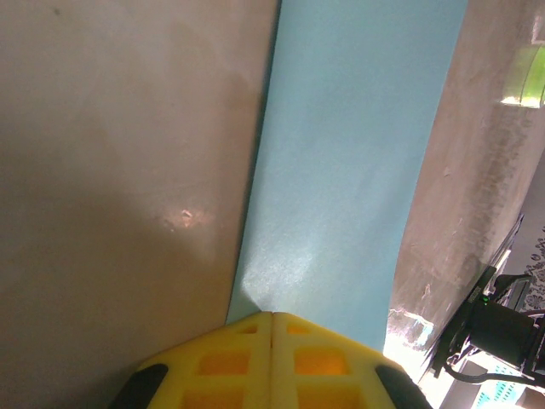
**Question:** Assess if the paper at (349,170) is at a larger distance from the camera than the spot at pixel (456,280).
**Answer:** No.

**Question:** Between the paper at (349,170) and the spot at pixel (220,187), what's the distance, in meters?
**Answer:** 0.047 meters.

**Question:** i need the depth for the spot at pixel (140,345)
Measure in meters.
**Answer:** 0.064 meters.

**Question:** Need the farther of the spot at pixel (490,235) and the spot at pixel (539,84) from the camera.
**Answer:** The spot at pixel (490,235).

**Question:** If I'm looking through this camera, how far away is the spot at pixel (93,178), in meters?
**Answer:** 0.048 meters.

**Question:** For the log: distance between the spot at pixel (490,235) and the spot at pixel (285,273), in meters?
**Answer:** 0.386 meters.

